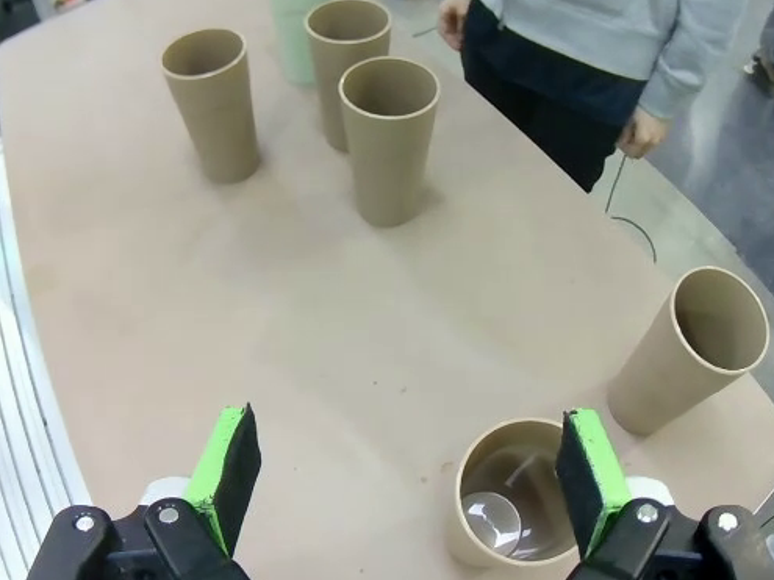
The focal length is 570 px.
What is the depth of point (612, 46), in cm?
67.2
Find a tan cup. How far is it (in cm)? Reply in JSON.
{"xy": [388, 93], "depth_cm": 53.0}
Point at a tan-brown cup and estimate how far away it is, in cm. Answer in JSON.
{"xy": [704, 366], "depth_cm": 32.9}
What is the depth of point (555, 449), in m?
0.33
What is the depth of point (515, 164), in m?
0.64
